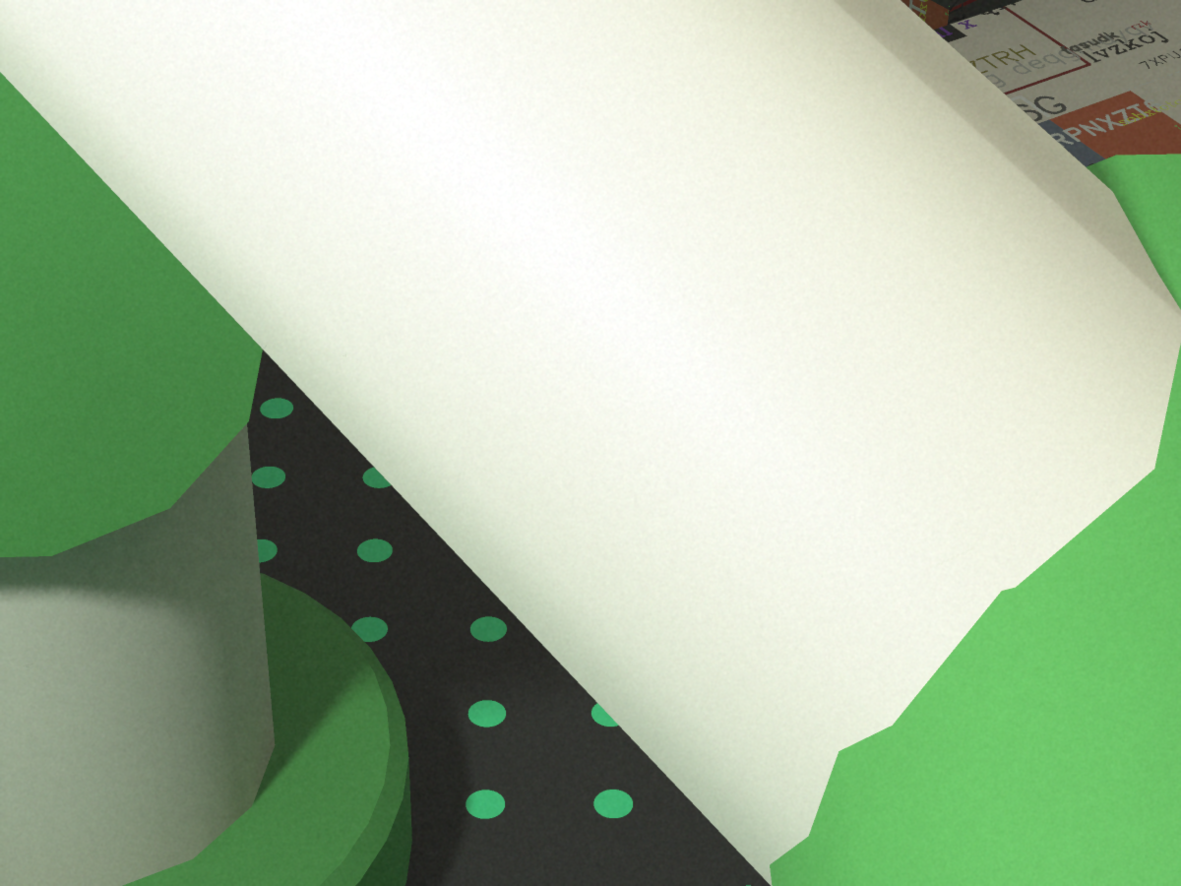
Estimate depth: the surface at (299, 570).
0.677 m

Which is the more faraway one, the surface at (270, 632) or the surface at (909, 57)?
the surface at (270, 632)

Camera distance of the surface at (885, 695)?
0.262 m

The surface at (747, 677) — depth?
0.272 m

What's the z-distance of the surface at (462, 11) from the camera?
0.282 m

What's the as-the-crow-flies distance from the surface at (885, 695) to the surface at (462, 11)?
0.086 m

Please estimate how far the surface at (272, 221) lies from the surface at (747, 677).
0.075 m

